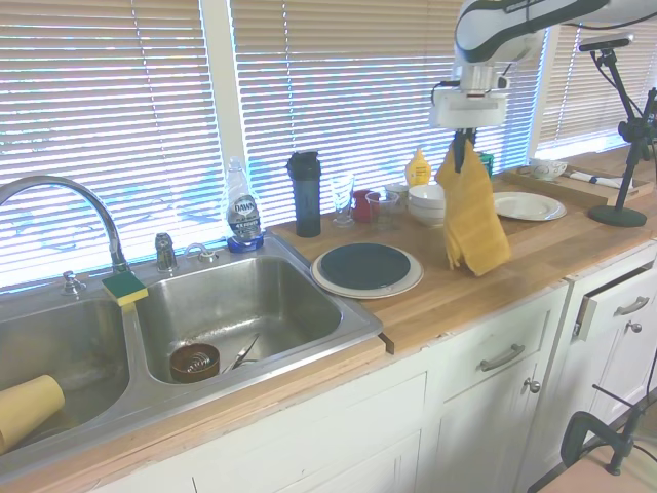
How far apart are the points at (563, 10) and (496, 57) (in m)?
0.141
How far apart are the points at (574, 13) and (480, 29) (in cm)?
14.6
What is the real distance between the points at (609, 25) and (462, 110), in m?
0.299
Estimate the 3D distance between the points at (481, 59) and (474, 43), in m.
0.031
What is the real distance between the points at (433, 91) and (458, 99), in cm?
5.8
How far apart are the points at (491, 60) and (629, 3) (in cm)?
21.7
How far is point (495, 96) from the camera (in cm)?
89.4
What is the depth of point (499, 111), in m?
0.926
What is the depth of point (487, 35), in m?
0.705
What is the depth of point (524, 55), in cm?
77.8
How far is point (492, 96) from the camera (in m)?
0.890
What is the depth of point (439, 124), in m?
0.871
